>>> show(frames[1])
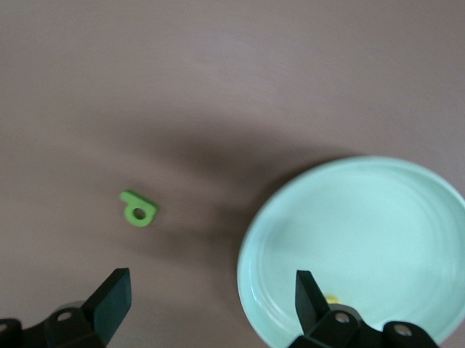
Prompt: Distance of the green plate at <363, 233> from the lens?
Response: Around 241 mm.

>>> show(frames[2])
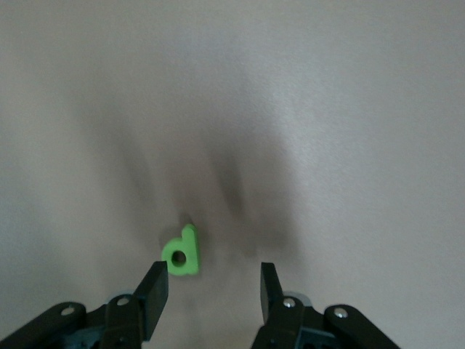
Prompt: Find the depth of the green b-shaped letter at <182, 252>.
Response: Around 191 mm.

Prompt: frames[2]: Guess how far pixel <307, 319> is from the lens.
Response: Around 111 mm.

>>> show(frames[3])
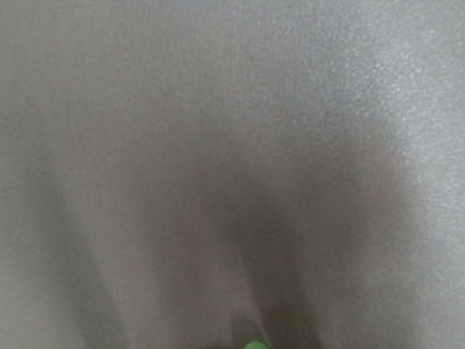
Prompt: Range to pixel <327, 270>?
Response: Around 144 mm.

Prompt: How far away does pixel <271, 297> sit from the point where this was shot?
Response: Around 147 mm.

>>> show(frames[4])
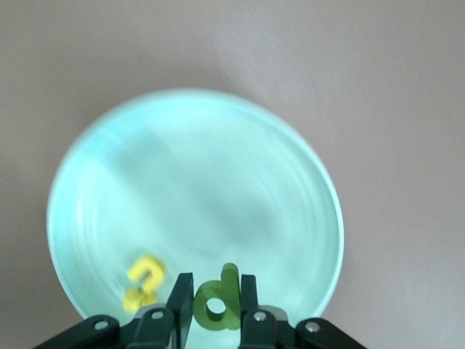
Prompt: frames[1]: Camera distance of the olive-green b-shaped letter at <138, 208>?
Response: Around 238 mm.

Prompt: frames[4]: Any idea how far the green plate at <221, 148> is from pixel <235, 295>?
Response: Around 100 mm.

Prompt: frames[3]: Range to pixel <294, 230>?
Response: Around 145 mm.

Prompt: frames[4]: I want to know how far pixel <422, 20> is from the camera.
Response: Around 194 mm.

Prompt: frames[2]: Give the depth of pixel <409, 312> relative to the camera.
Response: Around 189 mm.

